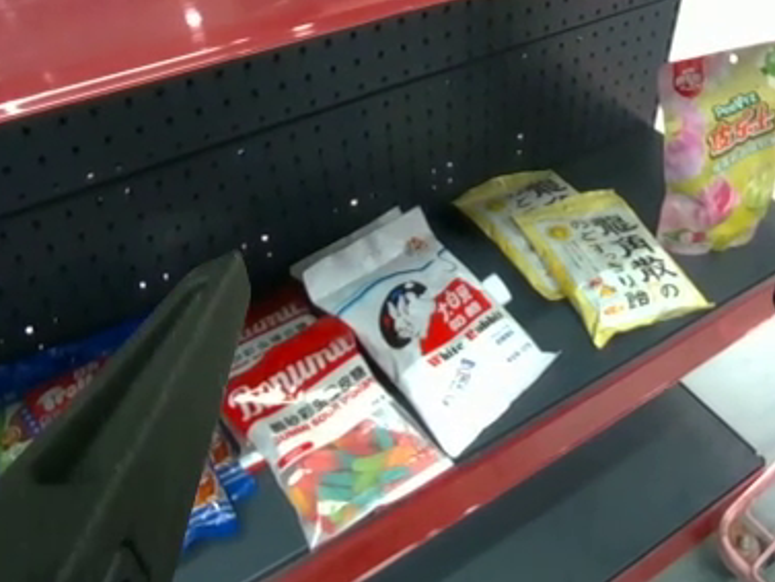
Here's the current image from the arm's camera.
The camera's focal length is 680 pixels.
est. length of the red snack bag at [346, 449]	16 centimeters
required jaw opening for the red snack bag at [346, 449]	10 centimeters
